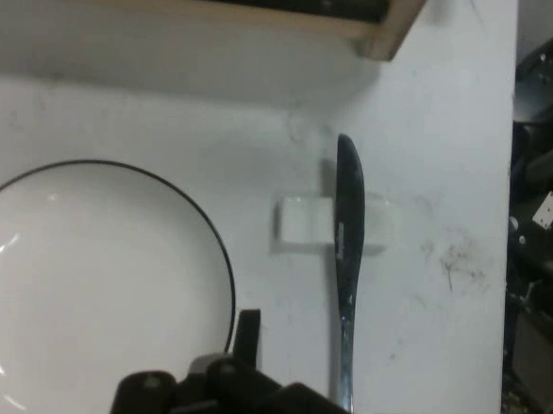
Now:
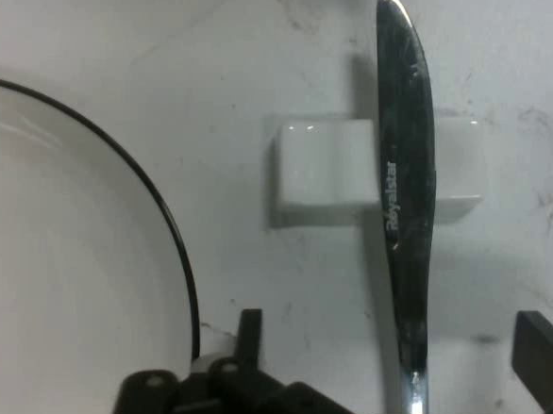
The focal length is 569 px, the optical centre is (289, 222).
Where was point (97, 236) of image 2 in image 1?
[175, 252]
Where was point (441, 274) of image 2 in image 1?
[365, 285]
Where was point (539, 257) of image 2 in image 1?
[419, 278]
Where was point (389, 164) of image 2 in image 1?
[340, 223]
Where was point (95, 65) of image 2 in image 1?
[177, 154]
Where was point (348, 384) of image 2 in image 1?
[311, 343]
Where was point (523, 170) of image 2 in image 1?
[413, 229]
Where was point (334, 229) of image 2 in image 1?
[308, 256]
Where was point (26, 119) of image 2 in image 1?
[140, 184]
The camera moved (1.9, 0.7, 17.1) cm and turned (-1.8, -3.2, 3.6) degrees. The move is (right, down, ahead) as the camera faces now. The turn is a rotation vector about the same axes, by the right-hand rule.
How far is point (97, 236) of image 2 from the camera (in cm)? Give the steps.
Same point in image 1: (175, 252)
Lens distortion: small
With the camera's turn undone = (175, 252) rotated by (1.8, 3.2, -3.6) degrees = (209, 240)
Disparity in x = 209 − 97 = 112 px
Pixels from centre = 209 − 289 = -80 px
Depth = (focal length × move right − pixels from centre × move ahead) / disparity = (569 × 1.9 − (-80) × 17.1) / 112 = (1081.1 − (-1368)) / 112 = 2449.1 / 112 = 21.9 cm
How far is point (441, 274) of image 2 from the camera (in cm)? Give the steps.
Same point in image 1: (365, 285)
Lens distortion: small
With the camera's turn undone = (365, 285) rotated by (1.8, 3.2, -3.6) degrees = (401, 262)
Disparity in x = 401 − 441 = -40 px
Pixels from centre = 401 − 289 = 112 px
Depth = (focal length × move right − pixels from centre × move ahead) / disparity = (569 × 1.9 − 112 × 17.1) / (-40) = (1081.1 − 1915.2) / (-40) = -834.1 / (-40) = 20.9 cm
